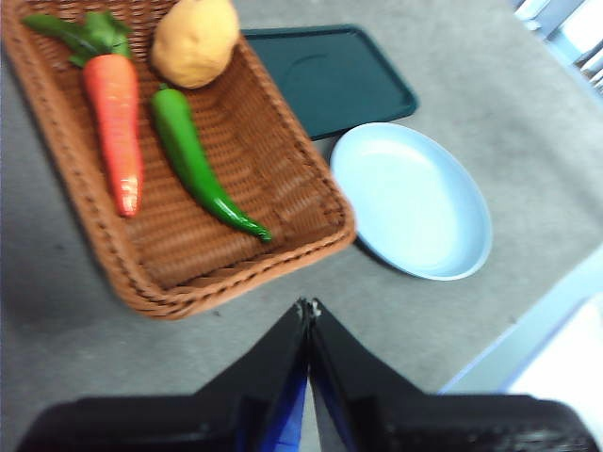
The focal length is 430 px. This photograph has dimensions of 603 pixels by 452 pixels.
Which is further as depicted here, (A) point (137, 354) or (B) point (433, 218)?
(B) point (433, 218)

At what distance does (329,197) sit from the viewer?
0.37m

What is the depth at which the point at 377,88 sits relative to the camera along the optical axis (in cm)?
57.0

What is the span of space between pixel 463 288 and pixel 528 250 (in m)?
0.14

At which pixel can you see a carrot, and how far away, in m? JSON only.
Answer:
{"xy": [112, 122], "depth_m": 0.331}

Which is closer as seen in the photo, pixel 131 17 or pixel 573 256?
pixel 131 17

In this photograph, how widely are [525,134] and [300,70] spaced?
1.267 feet

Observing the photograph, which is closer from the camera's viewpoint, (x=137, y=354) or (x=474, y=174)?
(x=137, y=354)

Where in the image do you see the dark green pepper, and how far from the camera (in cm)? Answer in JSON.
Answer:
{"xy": [193, 160], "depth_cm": 34.8}

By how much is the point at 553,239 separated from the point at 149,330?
514mm

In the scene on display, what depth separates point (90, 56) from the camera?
360 millimetres

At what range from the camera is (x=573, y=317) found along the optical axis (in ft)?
1.67

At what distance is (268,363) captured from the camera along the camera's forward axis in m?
0.09

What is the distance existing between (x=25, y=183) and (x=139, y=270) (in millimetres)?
139

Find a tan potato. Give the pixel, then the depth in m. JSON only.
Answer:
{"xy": [195, 40], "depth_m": 0.368}

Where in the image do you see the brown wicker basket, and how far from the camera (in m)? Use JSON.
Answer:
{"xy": [189, 246], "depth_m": 0.341}

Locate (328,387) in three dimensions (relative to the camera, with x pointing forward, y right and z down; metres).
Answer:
(0.091, 0.004, 0.034)

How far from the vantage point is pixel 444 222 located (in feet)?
1.63

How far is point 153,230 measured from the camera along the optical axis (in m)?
0.34

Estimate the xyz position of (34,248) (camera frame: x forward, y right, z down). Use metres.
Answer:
(0.306, -0.195, 0.015)

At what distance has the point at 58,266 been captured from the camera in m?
0.31
